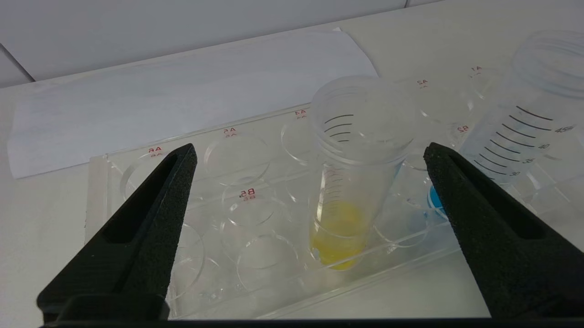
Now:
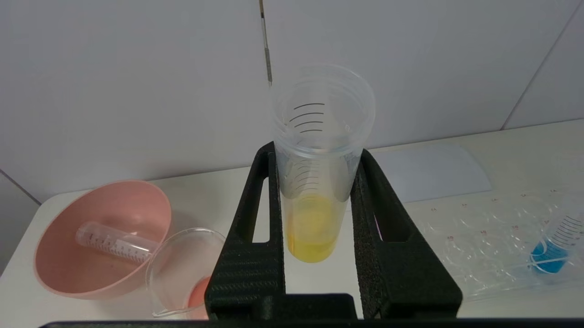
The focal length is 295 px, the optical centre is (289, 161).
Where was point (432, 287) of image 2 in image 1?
on the gripper
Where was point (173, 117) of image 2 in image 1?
out of view
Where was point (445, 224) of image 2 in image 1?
[297, 154]
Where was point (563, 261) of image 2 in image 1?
hidden
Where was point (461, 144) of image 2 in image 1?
[341, 29]
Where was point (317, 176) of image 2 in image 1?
moved
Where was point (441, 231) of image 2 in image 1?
[288, 168]
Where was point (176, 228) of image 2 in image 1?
out of view
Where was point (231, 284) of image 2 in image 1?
on the gripper
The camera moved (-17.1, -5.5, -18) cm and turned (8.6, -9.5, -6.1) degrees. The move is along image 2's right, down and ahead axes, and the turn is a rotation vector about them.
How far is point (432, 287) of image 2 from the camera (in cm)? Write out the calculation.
In image 1: it moves with the camera, so can't triangulate
Estimated depth ≈ 6.6 cm
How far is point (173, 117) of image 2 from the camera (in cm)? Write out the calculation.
In image 1: out of view, so can't triangulate
Estimated depth ≈ 40.4 cm
